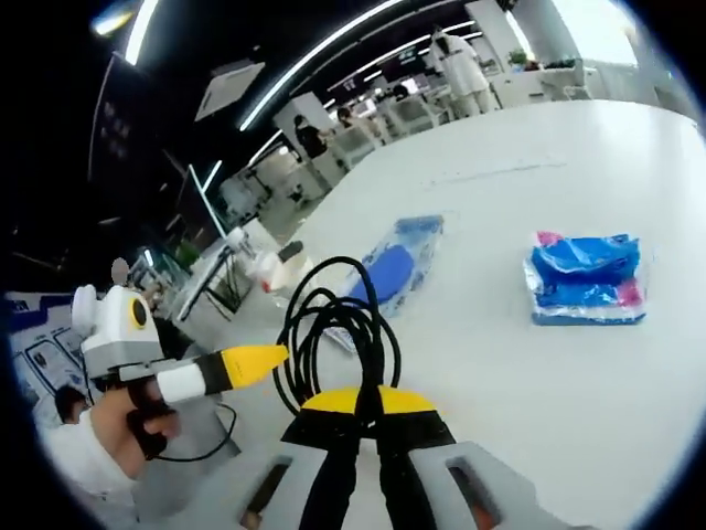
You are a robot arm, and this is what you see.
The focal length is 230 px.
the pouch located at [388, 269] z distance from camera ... 32 centimetres
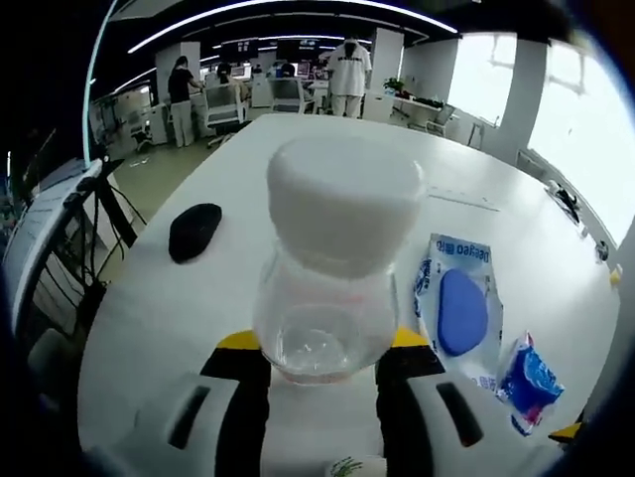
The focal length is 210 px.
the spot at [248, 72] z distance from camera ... 233 centimetres
